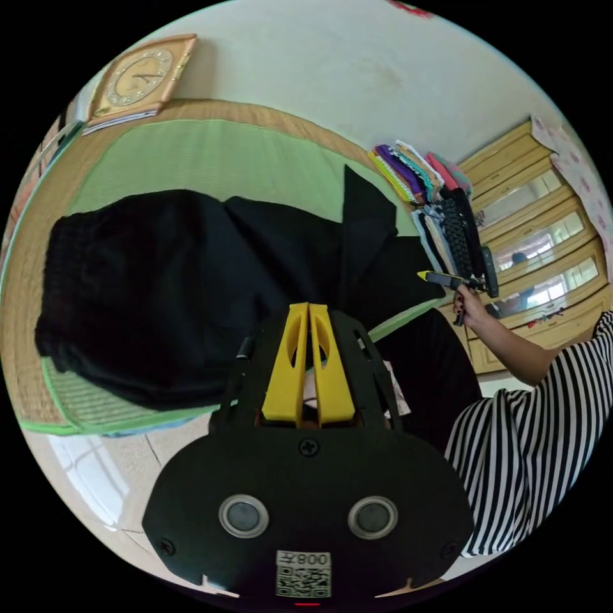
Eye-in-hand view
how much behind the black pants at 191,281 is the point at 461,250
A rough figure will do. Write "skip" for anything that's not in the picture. Approximately 41 centimeters.
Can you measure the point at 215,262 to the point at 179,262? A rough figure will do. Approximately 5 centimeters.
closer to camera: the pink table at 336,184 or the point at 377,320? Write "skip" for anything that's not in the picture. skip
